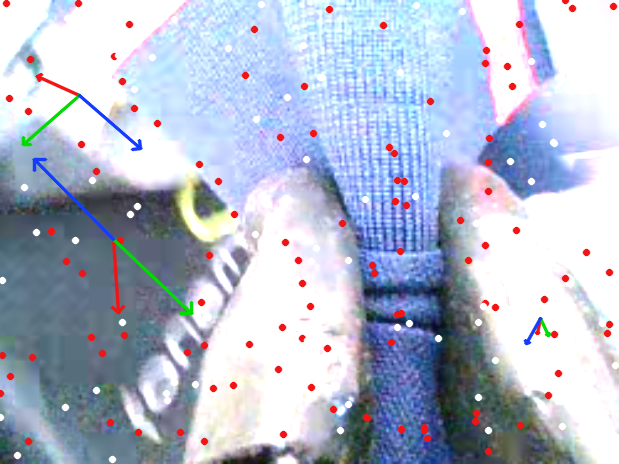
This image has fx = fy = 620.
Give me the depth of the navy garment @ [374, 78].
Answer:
Around 8.3 cm.
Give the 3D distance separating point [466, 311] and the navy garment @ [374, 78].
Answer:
Around 3.5 cm.
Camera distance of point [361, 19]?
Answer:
That's 8.5 cm.
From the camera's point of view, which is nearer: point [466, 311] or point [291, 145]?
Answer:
Point [466, 311] is nearer.
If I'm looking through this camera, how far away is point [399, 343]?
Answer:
Estimated at 7.3 cm.
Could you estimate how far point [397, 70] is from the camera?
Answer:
Its depth is about 8.4 cm.
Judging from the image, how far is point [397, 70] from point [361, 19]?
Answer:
My estimate is 0.9 cm.
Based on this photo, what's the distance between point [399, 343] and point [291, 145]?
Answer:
~4.2 cm
